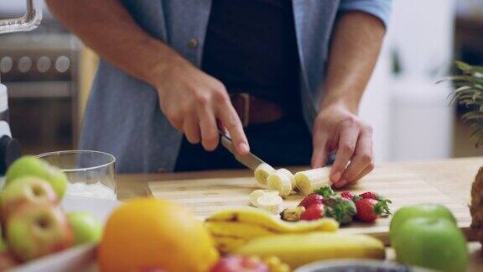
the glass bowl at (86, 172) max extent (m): 0.11
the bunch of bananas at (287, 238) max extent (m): 0.20
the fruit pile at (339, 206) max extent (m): 0.14
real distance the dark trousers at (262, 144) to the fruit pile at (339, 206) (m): 0.47
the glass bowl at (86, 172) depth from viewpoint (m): 1.52
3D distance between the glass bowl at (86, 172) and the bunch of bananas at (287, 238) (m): 0.33
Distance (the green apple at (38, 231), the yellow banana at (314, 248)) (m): 0.30
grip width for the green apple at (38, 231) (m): 0.06
